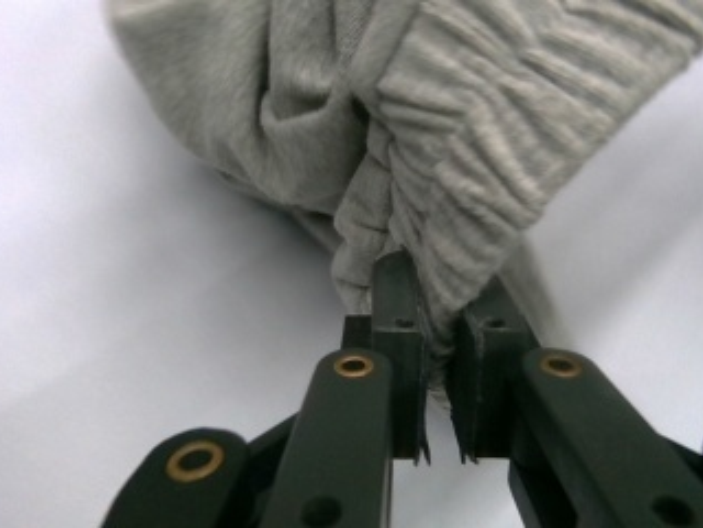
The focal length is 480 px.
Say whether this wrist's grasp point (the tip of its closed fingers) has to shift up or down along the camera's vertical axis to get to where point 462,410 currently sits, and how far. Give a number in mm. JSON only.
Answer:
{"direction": "down", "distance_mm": 20}

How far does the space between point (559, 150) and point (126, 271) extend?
0.153 meters

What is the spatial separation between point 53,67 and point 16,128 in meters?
0.041

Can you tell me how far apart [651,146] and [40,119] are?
1.062ft

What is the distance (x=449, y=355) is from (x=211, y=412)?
9.5cm

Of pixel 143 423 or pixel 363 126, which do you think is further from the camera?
pixel 143 423

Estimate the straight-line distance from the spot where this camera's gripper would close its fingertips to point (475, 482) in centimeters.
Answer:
8.5

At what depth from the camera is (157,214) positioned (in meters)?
0.190

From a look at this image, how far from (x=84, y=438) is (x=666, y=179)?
308 mm

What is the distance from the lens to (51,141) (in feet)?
0.655

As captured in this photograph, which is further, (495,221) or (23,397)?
(23,397)

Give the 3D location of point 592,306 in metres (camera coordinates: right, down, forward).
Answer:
(0.107, 0.019, 0.206)

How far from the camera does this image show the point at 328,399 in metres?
0.066

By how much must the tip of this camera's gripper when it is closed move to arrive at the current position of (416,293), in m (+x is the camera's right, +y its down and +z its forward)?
(-0.005, -0.001, -0.022)

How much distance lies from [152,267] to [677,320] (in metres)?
0.227

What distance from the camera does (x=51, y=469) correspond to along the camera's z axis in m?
0.139

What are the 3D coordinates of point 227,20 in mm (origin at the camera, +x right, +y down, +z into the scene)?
(-31, -61, 121)

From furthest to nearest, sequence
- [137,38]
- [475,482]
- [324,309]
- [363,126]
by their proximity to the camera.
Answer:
1. [324,309]
2. [475,482]
3. [137,38]
4. [363,126]

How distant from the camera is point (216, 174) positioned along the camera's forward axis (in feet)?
0.678

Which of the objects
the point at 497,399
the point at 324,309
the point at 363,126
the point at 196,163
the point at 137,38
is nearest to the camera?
the point at 497,399

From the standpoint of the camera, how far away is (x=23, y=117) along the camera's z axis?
0.204m

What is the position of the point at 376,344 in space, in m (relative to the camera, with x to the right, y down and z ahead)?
(0.004, 0.013, 0.079)

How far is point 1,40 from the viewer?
0.737ft

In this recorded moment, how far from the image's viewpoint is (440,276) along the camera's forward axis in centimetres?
8.8

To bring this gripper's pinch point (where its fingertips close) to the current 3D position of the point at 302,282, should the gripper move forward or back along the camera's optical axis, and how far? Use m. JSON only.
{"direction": "forward", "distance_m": 0.075}

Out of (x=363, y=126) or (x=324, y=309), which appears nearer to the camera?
(x=363, y=126)

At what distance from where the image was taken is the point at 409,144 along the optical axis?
86 millimetres
